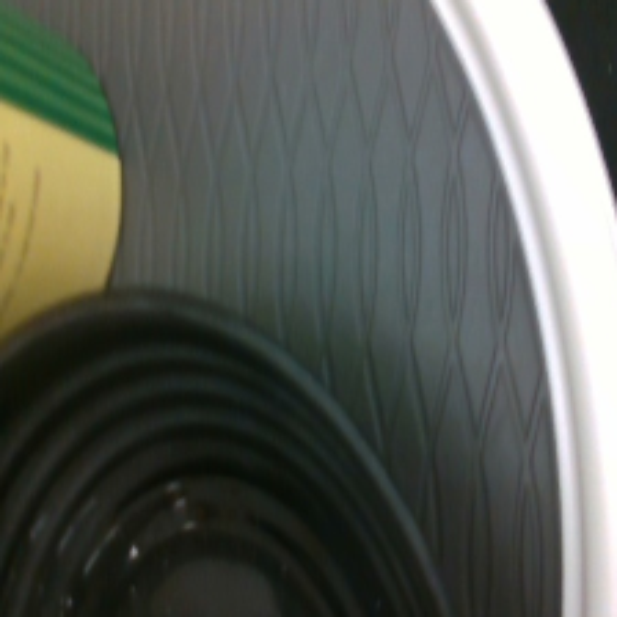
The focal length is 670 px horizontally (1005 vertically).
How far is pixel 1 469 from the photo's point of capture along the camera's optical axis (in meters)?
0.151

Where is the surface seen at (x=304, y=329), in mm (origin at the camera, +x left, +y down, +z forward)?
(3, 3, 158)

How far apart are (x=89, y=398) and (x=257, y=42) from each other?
6.9cm

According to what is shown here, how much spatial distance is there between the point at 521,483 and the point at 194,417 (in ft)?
0.229

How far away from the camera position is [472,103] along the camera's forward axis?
0.485 ft

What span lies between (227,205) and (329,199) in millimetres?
27

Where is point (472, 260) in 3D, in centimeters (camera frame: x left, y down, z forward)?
(-3.3, -0.7, 14.6)

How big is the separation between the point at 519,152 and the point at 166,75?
0.292 ft

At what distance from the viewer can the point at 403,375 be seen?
14.9cm

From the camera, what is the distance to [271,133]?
0.538 ft

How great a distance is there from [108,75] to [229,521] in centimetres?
8.5

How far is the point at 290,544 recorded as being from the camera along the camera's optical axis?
0.499 feet

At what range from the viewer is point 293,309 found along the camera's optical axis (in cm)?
15.9

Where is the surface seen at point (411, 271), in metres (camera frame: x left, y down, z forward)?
(-0.021, -0.006, 0.150)

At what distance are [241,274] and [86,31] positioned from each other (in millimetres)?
64

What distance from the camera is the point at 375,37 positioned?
0.156m

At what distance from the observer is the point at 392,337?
5.94 inches

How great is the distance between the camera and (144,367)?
0.464 ft
